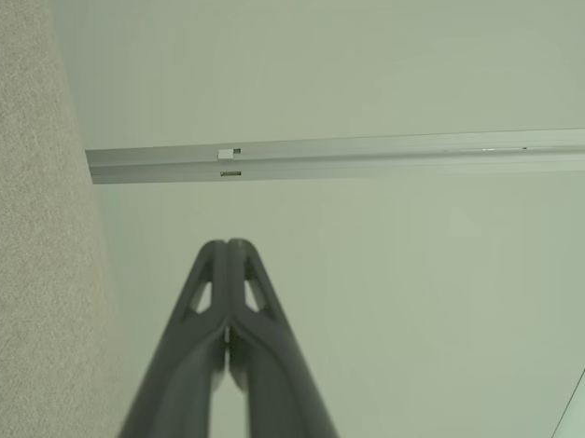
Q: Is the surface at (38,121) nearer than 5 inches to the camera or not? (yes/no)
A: No
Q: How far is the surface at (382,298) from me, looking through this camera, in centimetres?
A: The camera is 86.4 centimetres from the surface at (382,298).
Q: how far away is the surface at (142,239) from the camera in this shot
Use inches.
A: About 30.4 inches.
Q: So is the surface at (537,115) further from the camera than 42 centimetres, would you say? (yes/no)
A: Yes
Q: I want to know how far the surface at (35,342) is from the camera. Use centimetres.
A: Around 25.7 centimetres.
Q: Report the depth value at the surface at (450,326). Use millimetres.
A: About 908 millimetres from the camera.
